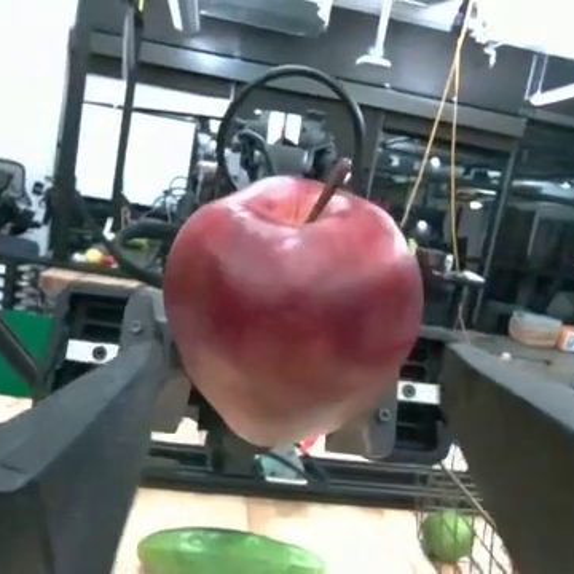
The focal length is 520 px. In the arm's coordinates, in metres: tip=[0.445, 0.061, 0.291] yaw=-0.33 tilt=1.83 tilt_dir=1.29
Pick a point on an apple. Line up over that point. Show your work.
Apple: pixel (295, 306)
Spot straight below the gripper: (314, 371)
Gap right in the picture: about -0.007 m
Gap up in the picture: about 0.001 m
Picture right, in the arm's axes = (cos(yaw), sin(yaw)) = (cos(-0.33), sin(-0.33)) = (0.946, -0.324)
Picture up, in the arm's axes = (-sin(yaw), cos(yaw)) = (0.324, 0.946)
Move = gap right * picture right + gap up * picture up = -0.007 * (0.946, -0.324) + 0.001 * (0.324, 0.946) = (-0.006, 0.003) m
Target = tip + move = (0.445, 0.061) + (-0.006, 0.003) = (0.439, 0.064) m
Length of the move = sqrt((-0.006)^2 + 0.003^2) = 0.007 m
Lined up already (within 0.02 m)? 0.007 < 0.02, so yes
